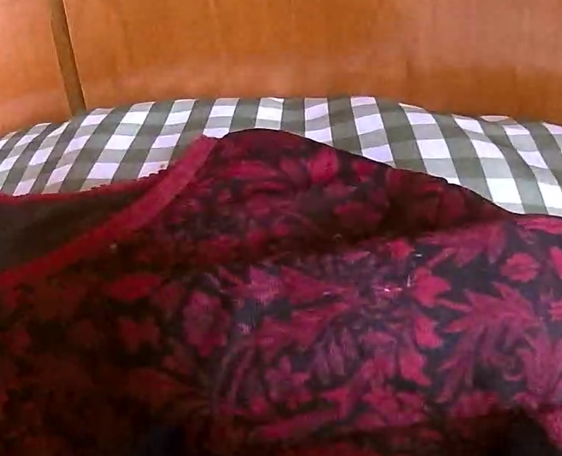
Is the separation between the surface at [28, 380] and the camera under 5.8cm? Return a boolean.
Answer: false
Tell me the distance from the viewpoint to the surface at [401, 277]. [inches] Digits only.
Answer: 4.3
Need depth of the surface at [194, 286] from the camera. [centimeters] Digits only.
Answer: 12.0
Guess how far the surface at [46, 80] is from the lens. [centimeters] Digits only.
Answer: 29.5
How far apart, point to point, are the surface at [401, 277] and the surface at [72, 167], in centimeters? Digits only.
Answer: 20.1
